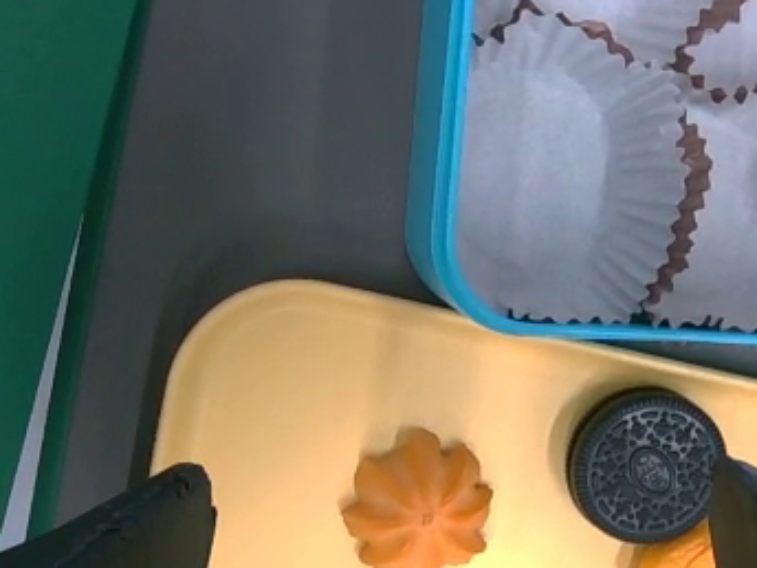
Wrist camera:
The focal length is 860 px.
Which way should the camera pan to push the black cookie out of the frame as quickly as possible: left or right?

Left

Which gripper side, right or left, should face the black cookie for a sideways push, as the camera sees it?

Right

